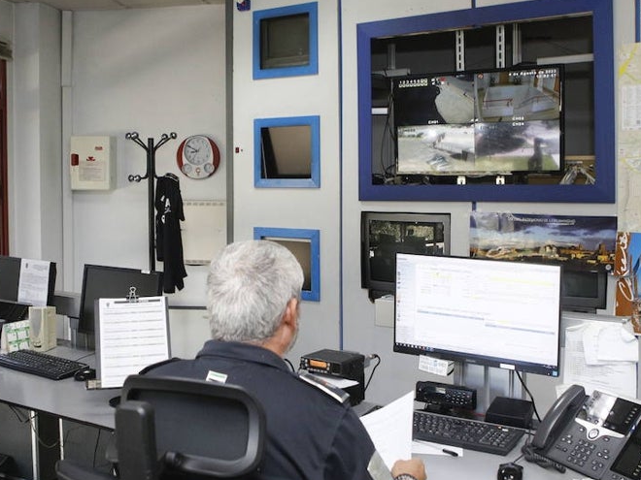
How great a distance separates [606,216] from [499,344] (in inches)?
64.8

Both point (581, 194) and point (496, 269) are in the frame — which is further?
point (581, 194)

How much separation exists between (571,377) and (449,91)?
212cm

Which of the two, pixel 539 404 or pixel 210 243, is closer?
pixel 539 404

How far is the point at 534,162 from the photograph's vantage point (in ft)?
12.3

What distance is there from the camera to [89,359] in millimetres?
3062

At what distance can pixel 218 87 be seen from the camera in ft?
18.0

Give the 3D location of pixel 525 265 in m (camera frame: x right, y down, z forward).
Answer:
(0.60, 0.07, 2.18)

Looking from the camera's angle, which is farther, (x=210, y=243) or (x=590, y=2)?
(x=210, y=243)

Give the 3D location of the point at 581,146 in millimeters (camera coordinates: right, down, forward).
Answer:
(1349, -495, 3818)

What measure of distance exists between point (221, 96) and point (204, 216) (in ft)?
3.18

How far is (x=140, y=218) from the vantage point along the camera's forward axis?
5.66m

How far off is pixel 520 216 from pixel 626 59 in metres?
0.91

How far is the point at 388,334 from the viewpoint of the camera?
415 cm

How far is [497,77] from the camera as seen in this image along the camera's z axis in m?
3.78

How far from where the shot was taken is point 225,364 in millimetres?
1352

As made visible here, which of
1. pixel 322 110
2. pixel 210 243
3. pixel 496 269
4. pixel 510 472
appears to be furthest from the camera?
pixel 210 243

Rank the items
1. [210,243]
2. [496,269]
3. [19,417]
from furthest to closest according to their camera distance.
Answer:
[210,243]
[19,417]
[496,269]

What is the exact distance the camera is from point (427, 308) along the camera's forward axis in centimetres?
233

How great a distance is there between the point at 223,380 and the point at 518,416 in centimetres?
122

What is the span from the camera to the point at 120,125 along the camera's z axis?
5.67 meters

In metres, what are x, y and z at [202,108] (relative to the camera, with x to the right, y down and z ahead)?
(-0.95, -1.06, 5.52)

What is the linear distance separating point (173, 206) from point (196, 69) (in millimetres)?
1159
